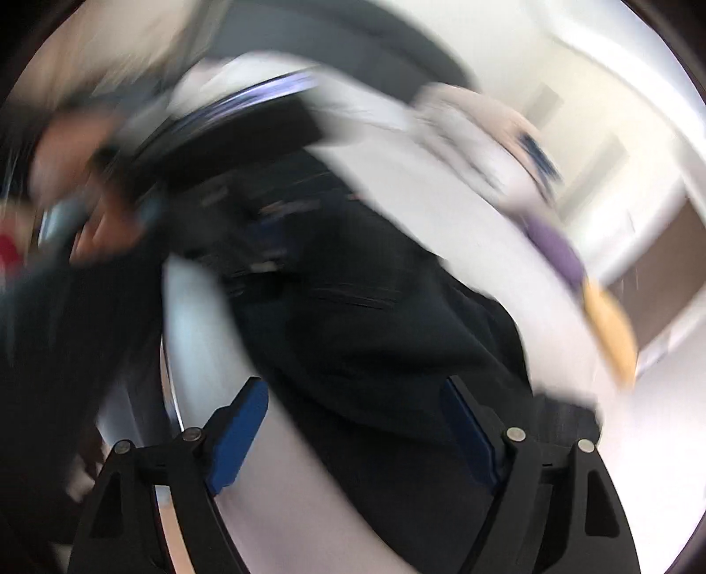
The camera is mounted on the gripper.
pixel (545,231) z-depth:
839 mm
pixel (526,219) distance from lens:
944 mm
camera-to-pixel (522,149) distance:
777 mm
